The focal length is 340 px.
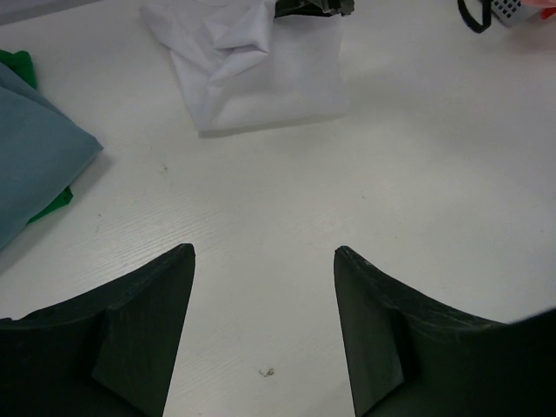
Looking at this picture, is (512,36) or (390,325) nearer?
(390,325)

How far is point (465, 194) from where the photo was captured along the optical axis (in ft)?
1.597

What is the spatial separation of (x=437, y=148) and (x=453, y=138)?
3.6 centimetres

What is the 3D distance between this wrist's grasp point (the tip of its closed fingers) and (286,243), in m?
0.278

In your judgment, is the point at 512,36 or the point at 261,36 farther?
the point at 512,36

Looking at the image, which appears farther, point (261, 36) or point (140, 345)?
point (261, 36)

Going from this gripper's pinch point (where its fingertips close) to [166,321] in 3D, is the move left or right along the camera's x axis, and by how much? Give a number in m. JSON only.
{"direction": "left", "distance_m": 0.031}

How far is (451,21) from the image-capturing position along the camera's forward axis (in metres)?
0.589

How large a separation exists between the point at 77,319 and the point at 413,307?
74 mm

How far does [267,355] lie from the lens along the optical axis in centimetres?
38.4

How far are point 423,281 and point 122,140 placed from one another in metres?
0.428

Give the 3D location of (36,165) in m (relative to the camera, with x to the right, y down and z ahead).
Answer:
(-0.251, -0.051, 0.353)

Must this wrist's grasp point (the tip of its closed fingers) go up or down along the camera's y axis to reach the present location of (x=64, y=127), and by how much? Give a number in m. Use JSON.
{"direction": "up", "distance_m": 0.111}

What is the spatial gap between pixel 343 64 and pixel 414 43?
0.143 m

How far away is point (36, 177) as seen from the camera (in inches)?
13.89

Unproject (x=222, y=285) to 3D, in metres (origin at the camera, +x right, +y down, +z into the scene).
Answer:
(-0.060, 0.084, 0.399)

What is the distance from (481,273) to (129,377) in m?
0.487

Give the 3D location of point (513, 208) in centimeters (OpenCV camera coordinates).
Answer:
(35.1, -0.7, 49.2)

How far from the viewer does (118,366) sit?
8.0cm

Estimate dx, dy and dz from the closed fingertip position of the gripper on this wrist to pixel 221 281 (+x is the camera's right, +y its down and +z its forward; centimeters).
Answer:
(-5.7, 6.2, 25.1)

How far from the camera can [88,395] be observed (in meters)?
0.070

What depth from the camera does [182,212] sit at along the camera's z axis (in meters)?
0.418

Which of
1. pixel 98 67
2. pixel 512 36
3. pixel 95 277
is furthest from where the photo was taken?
pixel 512 36

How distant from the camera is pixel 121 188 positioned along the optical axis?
415 millimetres

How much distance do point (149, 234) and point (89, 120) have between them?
0.569 feet

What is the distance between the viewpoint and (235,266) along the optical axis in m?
0.408

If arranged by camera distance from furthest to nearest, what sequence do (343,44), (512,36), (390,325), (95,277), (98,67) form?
(512,36), (343,44), (98,67), (95,277), (390,325)
